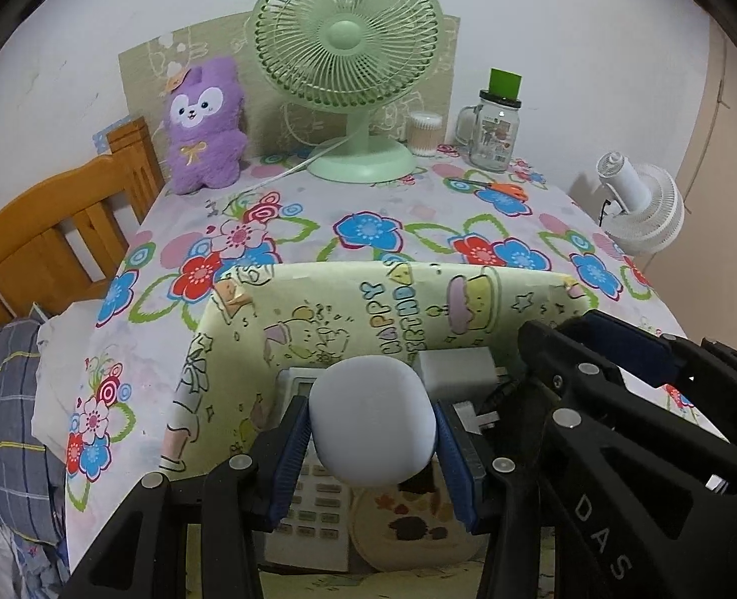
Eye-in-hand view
Can you estimate how far the cartoon pouch at (415, 530) is from the white charger at (455, 372)? (in centimeters)
Answer: It's about 8.9 cm.
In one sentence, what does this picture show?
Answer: A black gripper holds a white rounded object over a patterned yellow box of small items, on a table with a floral cloth.
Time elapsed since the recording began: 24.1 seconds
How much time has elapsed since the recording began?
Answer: 24.1 seconds
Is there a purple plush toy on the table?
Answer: Yes, a purple plush toy is on the table.
